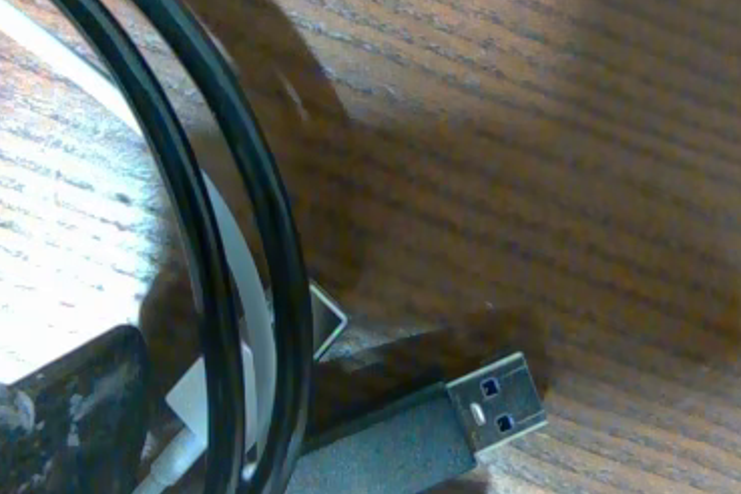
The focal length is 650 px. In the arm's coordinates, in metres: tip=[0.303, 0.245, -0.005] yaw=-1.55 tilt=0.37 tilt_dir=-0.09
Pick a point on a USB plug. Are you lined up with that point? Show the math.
USB plug: pixel (478, 398)
Spot straight below the gripper: (440, 397)
Gap right in the image ≈ 0.005 m
Gap up in the image ≈ 0.000 m
Image right, in the arm's axes = (cos(yaw), sin(yaw)) = (cos(-1.55), sin(-1.55)) = (0.021, -1.000)
Image up, in the arm's axes = (-sin(yaw), cos(yaw)) = (1.000, 0.021)
Move = gap right * image right + gap up * image up = 0.005 * (0.021, -1.000) + 0.000 * (1.000, 0.021) = (0.000, -0.005) m
New position = tip + move = (0.303, 0.245) + (0.000, -0.005) = (0.303, 0.240) m
Distance to move = sqrt(0.000^2 + (-0.005)^2) = 0.005 m
Lined up (within 0.02 m)? 0.005 < 0.02, so yes
